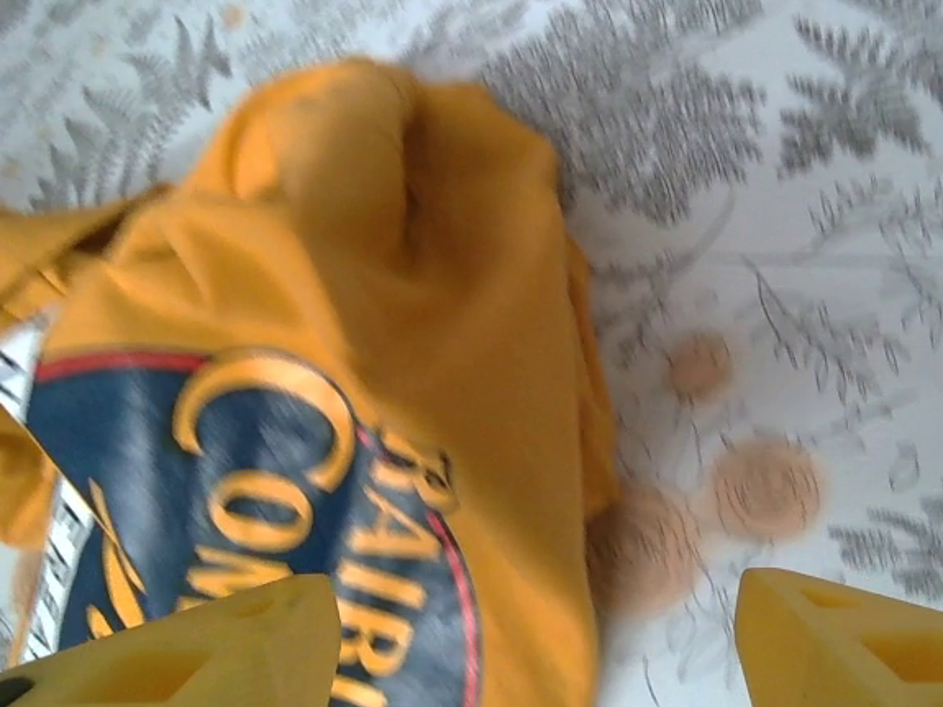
1. Suppose a robot must pull the dark logo, not push it, so it lines up with the image centre. Which side of the dark logo should the gripper hold, right or left?
right
2. If I crop the image to keep only what lies left of the gripper, will the dark logo still be in the crop?
yes
